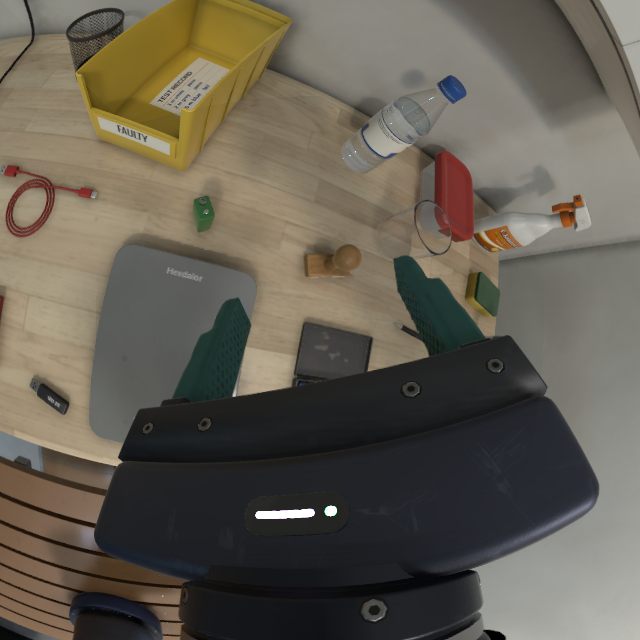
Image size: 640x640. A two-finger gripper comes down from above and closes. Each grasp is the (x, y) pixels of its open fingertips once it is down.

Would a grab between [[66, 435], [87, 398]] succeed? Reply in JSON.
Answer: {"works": false, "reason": "misses"}

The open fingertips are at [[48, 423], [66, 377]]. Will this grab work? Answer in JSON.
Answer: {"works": true}

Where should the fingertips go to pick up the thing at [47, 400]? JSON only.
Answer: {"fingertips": [[46, 412], [55, 380]]}

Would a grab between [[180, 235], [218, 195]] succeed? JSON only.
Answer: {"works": true}

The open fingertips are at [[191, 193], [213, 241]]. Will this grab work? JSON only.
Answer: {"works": true}

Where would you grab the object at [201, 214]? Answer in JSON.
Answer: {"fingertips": [[185, 222], [218, 212]]}

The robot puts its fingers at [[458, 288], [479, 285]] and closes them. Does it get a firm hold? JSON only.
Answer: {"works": false, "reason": "finger_hits_object"}

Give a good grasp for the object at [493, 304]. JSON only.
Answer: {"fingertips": [[469, 267], [470, 310]]}

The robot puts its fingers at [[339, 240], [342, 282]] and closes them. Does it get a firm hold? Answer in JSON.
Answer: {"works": true}

